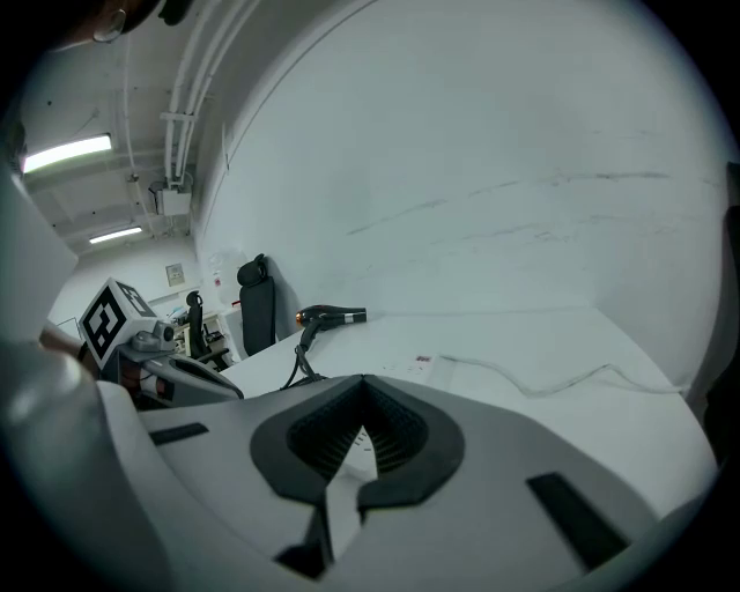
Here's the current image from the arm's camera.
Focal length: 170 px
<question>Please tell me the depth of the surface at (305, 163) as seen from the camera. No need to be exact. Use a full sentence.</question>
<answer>The distance between the lens and the surface at (305, 163) is 64 centimeters.</answer>
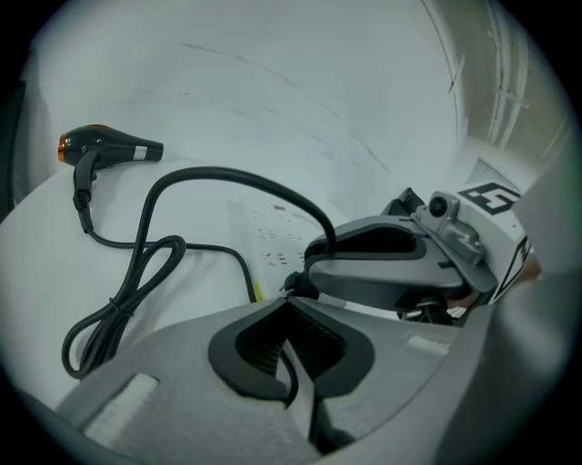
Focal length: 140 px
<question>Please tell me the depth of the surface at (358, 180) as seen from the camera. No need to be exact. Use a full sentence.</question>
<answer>The distance between the lens and the surface at (358, 180) is 65 centimeters.</answer>
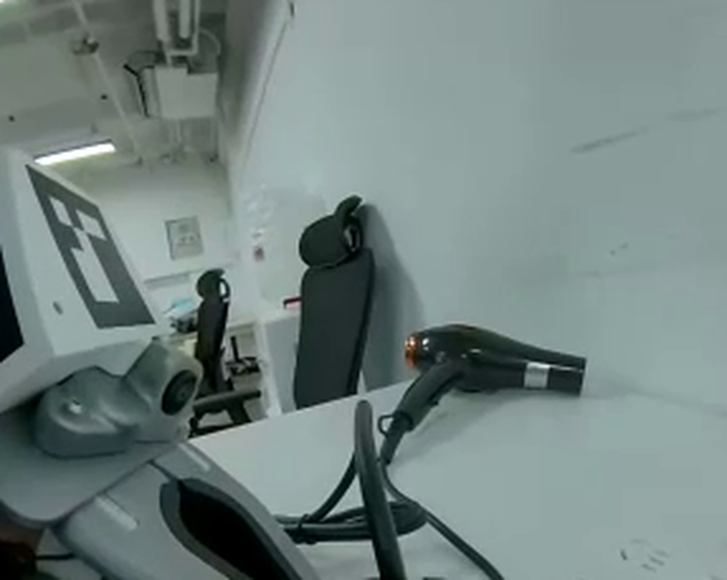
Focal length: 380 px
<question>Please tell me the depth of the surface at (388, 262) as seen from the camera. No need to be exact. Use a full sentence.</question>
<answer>The distance between the lens and the surface at (388, 262) is 103 centimeters.</answer>
